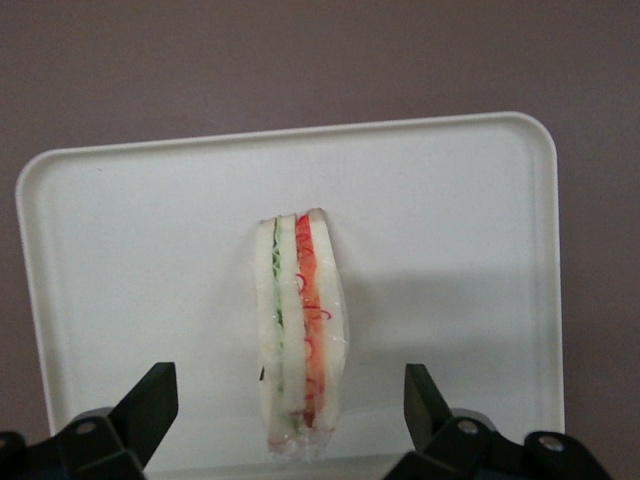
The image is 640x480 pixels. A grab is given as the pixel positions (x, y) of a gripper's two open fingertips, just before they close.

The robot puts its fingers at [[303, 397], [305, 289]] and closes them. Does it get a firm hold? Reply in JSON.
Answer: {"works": false, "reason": "finger_hits_object"}

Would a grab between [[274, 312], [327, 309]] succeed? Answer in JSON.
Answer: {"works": false, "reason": "too_narrow"}

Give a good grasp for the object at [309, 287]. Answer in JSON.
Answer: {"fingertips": [[242, 324], [361, 305]]}

